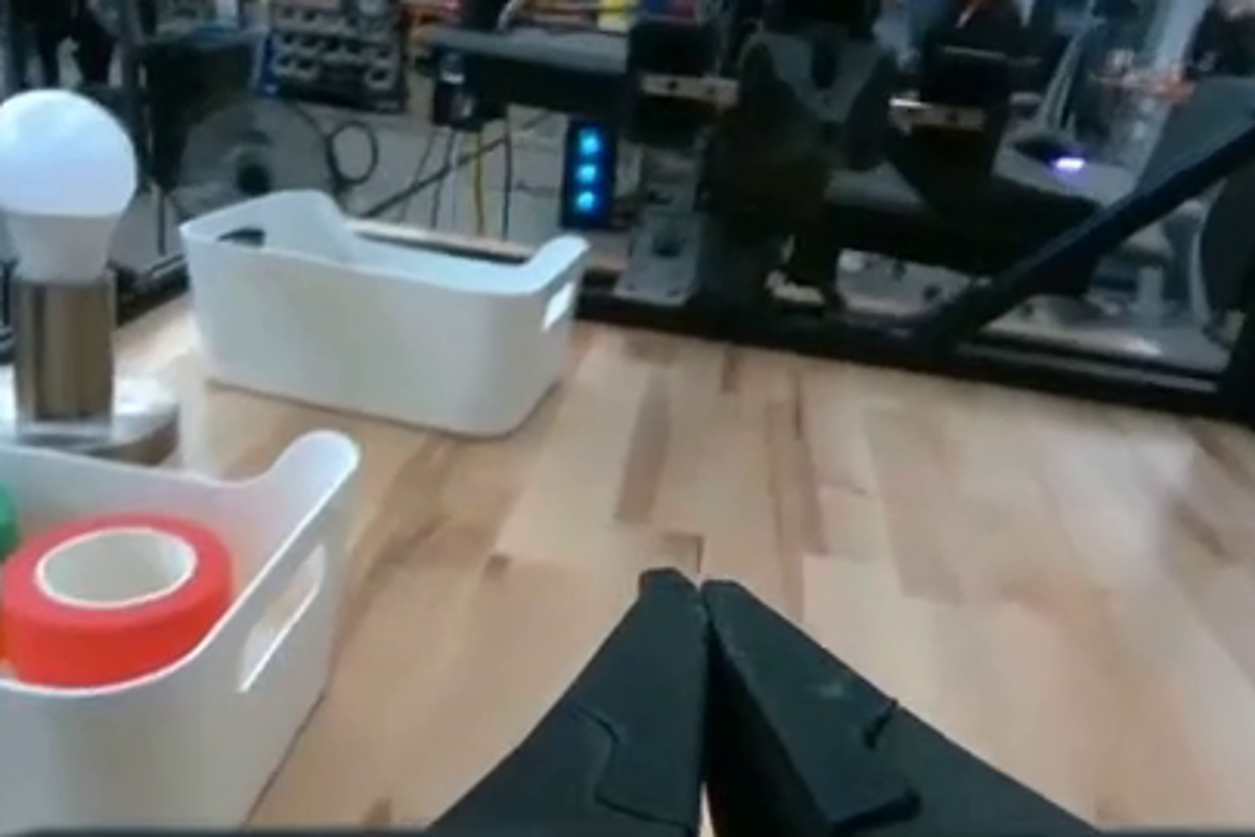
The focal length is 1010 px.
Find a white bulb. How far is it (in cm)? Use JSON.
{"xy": [57, 156], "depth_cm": 39.4}
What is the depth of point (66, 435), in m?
0.428
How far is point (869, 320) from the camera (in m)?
0.726
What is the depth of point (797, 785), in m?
0.067
